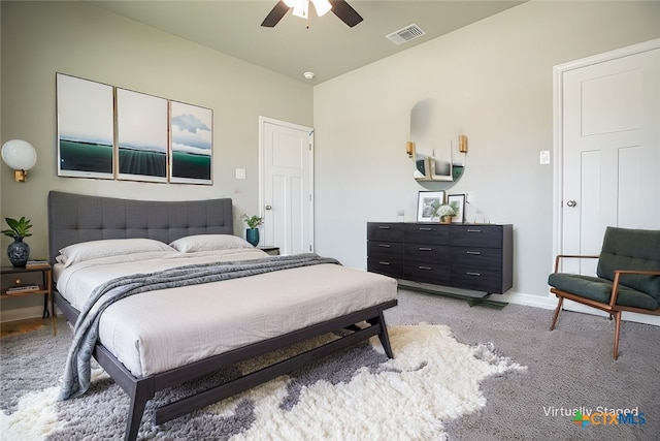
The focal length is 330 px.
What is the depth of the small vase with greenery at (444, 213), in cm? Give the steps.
Edges: (434, 212), (457, 212)
Actual size ≈ 26.7 cm
Size in pixels = 457 - 434 = 23 px
Distance = focal length · actual size / size in pixels = 330 · 26.7 / 23 = 383.1 cm
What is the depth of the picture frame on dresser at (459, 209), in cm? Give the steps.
Edges: (456, 193), (456, 222)
Actual size ≈ 33.2 cm
Size in pixels = 222 - 193 = 29 px
Distance = focal length · actual size / size in pixels = 330 · 33.2 / 29 = 377.8 cm
